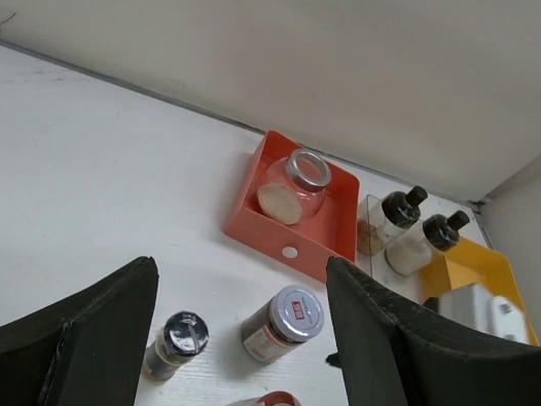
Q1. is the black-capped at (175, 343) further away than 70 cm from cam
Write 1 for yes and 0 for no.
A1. 0

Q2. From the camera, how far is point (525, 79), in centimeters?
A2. around 73.3 cm

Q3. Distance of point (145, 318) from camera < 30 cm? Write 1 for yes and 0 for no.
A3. 1

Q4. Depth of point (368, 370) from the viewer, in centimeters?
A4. around 9.4 cm

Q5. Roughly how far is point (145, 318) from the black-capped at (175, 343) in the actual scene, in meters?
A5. around 0.227 m

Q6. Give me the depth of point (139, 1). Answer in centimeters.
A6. around 57.2 cm

